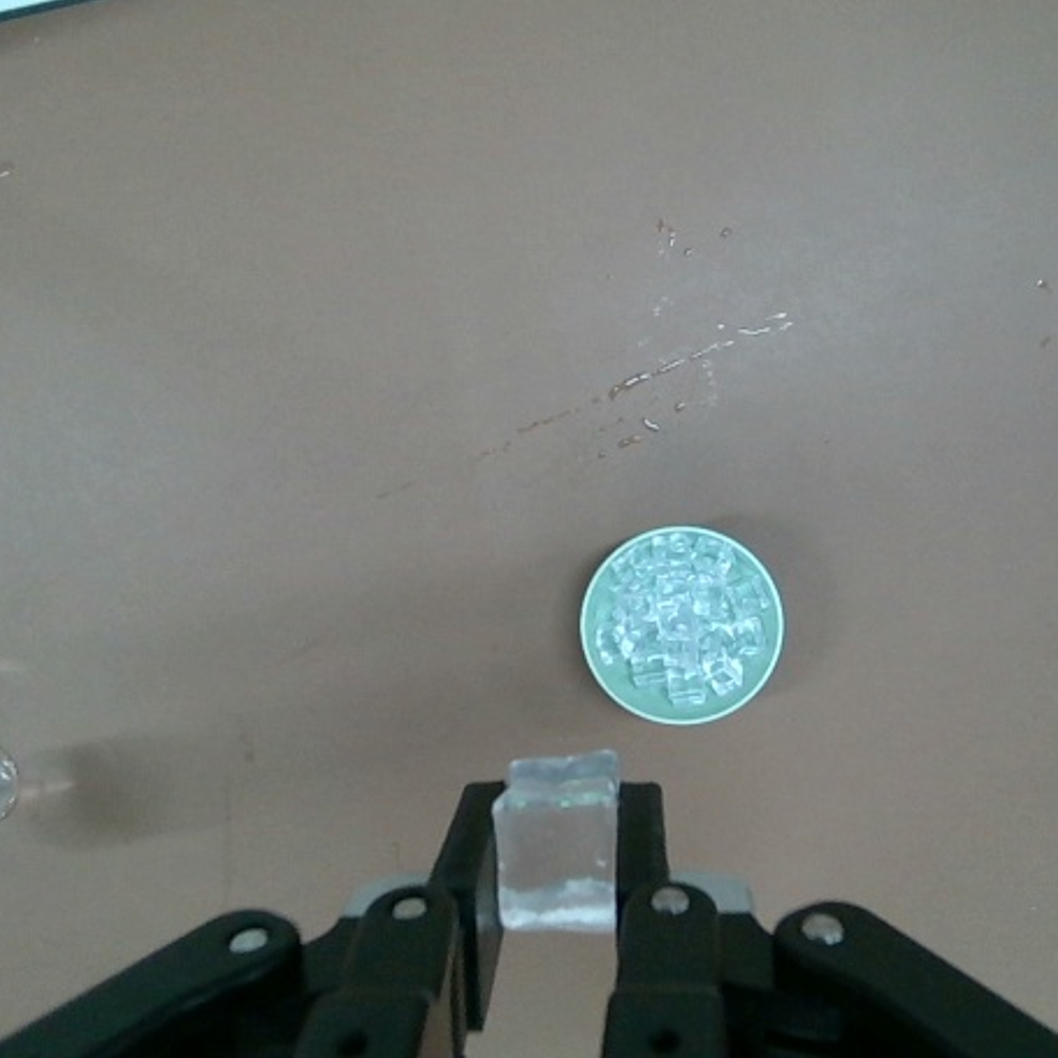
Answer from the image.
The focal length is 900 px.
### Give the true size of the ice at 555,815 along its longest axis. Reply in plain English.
From one end to the other, the ice at 555,815 is roughly 2.8 cm.

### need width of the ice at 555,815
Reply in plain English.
The ice at 555,815 has a width of 1.9 cm.

